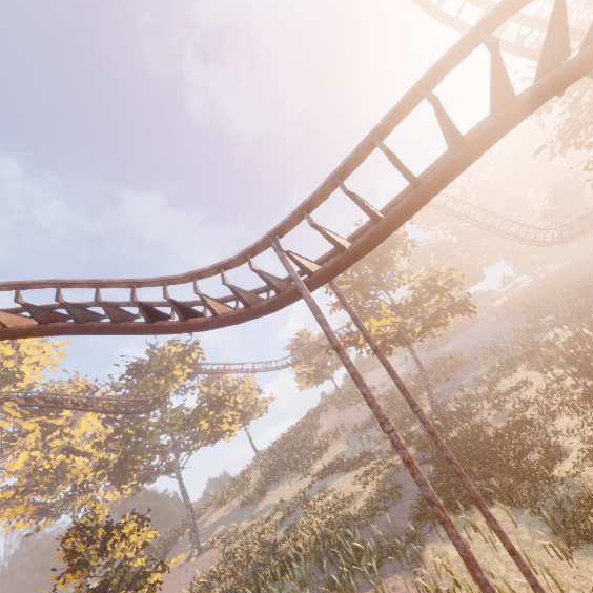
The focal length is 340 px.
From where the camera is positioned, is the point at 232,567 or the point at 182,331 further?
the point at 232,567

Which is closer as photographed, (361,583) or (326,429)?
(361,583)

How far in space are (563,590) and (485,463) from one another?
7.53 metres

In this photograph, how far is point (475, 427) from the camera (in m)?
20.3

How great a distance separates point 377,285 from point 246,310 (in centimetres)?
2030

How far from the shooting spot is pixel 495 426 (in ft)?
63.8

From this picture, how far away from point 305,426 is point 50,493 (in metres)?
30.2

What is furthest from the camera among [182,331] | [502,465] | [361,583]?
[502,465]

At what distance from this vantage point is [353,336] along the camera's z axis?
30067 millimetres

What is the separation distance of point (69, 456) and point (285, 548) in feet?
82.4

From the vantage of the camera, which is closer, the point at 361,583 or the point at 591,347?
the point at 361,583

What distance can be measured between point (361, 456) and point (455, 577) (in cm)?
1824

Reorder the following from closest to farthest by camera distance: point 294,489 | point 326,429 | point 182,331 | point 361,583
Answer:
point 182,331, point 361,583, point 294,489, point 326,429

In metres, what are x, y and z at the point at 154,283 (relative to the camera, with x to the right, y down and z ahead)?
(-3.23, -0.30, 7.49)

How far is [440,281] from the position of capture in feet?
88.6

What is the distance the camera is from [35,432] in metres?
33.4

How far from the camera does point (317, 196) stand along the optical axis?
20.3ft

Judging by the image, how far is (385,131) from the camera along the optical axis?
5646 mm

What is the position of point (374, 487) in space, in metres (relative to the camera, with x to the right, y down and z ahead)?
(4.79, 11.74, 21.18)

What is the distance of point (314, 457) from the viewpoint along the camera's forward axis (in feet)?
120

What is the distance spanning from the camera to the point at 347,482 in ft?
84.2

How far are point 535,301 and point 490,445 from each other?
29.9 metres

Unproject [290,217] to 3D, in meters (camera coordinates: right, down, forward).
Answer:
(-0.12, -1.54, 6.49)
